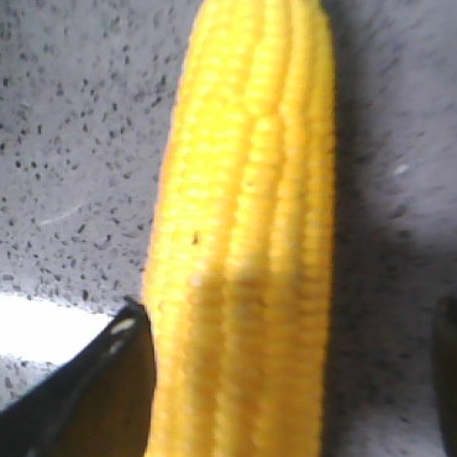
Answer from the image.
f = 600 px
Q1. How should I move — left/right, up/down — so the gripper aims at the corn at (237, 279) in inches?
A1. 0.5 inches left, 0.0 inches up

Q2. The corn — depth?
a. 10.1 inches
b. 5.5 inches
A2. b

